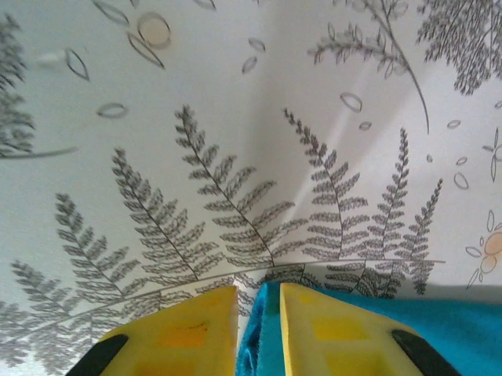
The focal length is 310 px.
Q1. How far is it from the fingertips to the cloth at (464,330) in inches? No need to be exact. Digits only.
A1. 4

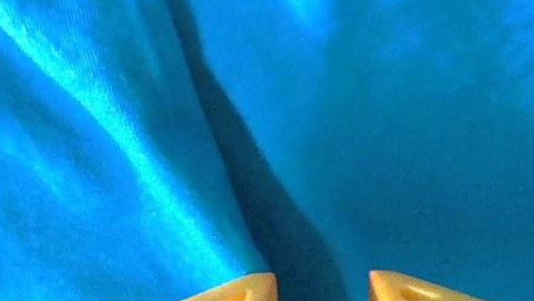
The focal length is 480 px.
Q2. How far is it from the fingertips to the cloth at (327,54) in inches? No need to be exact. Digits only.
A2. 2

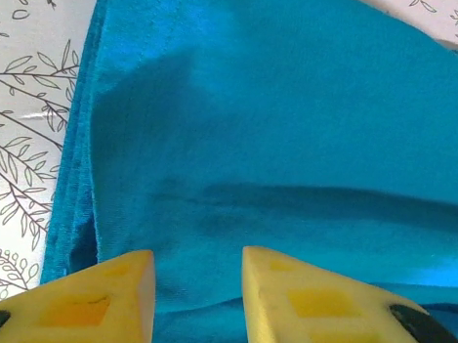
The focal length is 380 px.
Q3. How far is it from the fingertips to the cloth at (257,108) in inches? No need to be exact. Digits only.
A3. 3

